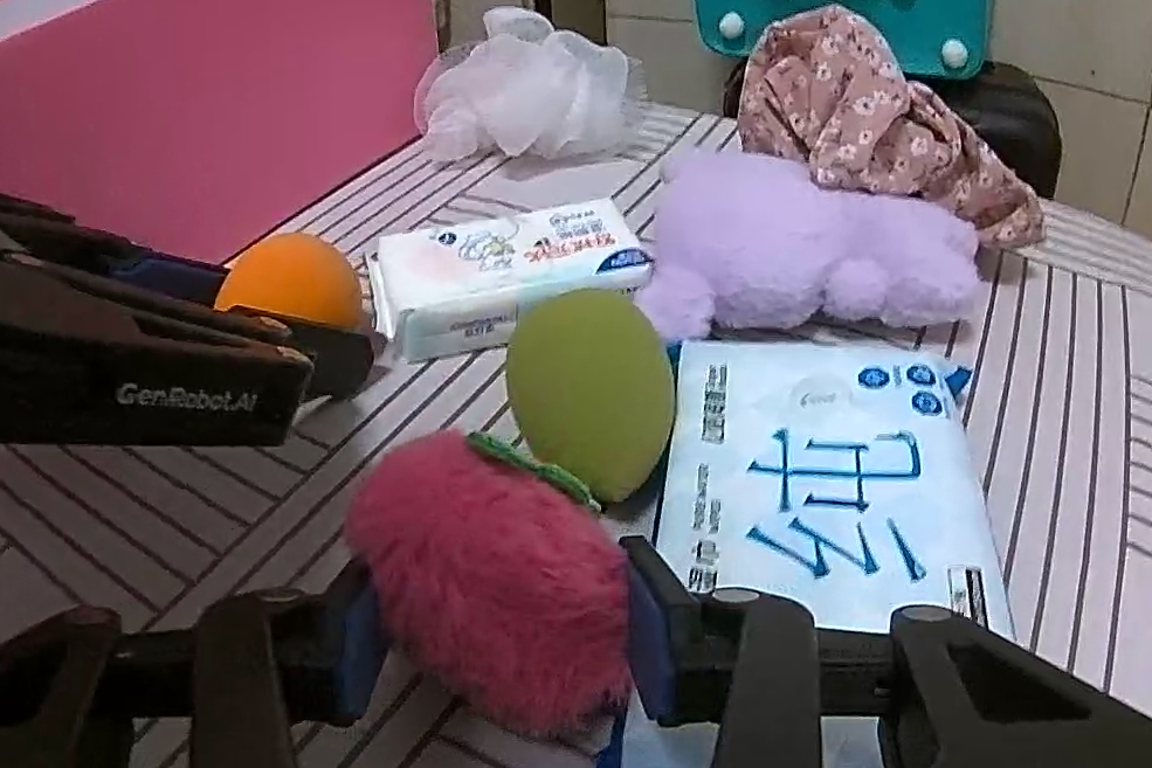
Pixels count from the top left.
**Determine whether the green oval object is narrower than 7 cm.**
Yes

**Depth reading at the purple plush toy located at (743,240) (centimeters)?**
23.5

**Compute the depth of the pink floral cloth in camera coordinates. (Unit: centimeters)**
24.2

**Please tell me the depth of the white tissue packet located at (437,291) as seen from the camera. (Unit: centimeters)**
24.2

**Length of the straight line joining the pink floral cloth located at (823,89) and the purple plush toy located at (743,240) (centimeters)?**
5.8

